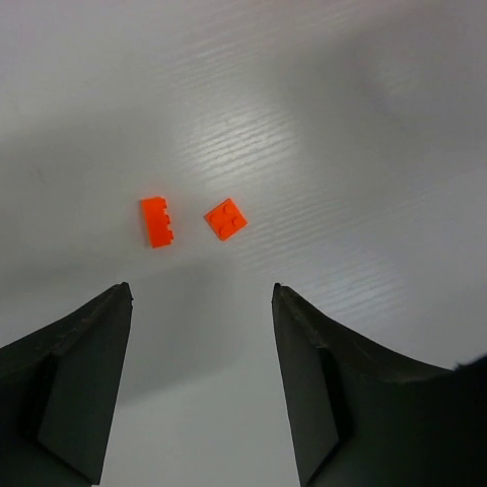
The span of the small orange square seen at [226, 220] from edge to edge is 0.6 inches.
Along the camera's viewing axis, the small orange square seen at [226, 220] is 8.0 inches out.
